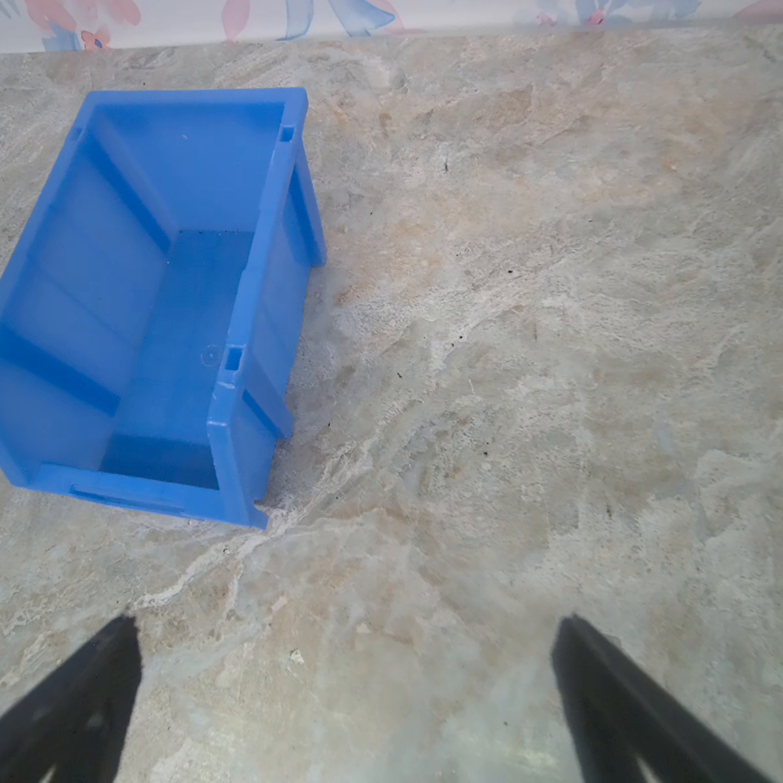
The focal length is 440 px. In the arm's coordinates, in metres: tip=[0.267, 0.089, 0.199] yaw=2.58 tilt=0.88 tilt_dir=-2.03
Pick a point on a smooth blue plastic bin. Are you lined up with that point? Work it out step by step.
Smooth blue plastic bin: at (122, 379)
Spot straight below the gripper: (384, 609)
Gap right in the image ≈ -0.194 m
Gap up in the image ≈ 0.150 m
Image right, in the arm's axes = (cos(yaw), sin(yaw)) = (cos(2.58), sin(2.58)) = (-0.846, 0.533)
Image up, in the arm's axes = (-sin(yaw), cos(yaw)) = (-0.533, -0.846)
Move = gap right · image right + gap up · image up = -0.194 · (-0.846, 0.533) + 0.150 · (-0.533, -0.846) = (0.084, -0.230) m
Target = tip + move = (0.267, 0.089) + (0.084, -0.230) = (0.351, -0.141) m
Distance to move = √(0.084² + (-0.230)²) = 0.245 m
Lined up (within 0.02 m)? 0.245 ≥ 0.02, so no
